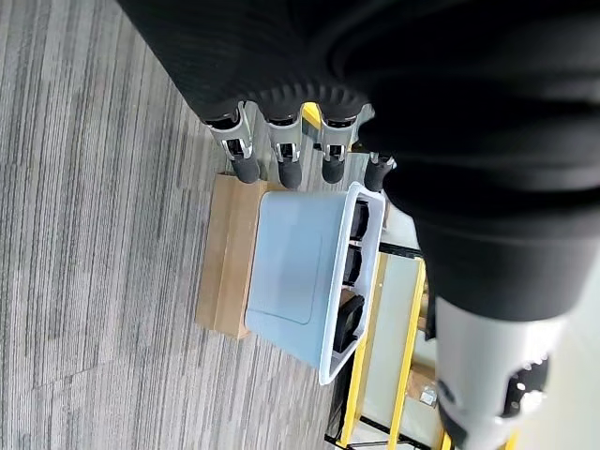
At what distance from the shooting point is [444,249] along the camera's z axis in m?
0.06

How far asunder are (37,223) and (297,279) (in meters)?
0.49

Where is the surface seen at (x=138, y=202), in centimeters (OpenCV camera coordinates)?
(-36.2, -8.7, 63.0)

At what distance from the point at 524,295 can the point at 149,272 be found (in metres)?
0.75

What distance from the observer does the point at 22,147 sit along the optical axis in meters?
0.46

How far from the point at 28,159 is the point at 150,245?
264mm

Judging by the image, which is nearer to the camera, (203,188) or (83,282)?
(83,282)

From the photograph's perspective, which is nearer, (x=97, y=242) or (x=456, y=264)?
(x=456, y=264)

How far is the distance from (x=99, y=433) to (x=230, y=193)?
63.0 cm

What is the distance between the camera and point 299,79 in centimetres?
7.4

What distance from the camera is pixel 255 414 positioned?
1240 mm

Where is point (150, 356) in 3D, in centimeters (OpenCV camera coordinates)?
(-39.1, 28.5, 73.4)

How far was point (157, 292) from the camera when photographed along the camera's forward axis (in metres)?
0.71

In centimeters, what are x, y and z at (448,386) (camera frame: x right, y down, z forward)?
(3.4, 3.5, 7.1)

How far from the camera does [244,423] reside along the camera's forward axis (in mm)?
1170

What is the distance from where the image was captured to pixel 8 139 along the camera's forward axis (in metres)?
0.44

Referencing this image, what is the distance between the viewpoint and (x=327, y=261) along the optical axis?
644 millimetres

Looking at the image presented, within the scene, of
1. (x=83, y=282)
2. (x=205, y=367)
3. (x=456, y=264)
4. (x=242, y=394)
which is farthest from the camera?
(x=242, y=394)

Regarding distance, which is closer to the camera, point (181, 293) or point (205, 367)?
point (181, 293)

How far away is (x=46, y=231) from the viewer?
1.654ft

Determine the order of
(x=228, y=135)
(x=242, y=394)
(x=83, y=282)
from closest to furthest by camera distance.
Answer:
(x=228, y=135)
(x=83, y=282)
(x=242, y=394)

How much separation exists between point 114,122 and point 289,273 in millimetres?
469

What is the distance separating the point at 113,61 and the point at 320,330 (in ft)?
2.21
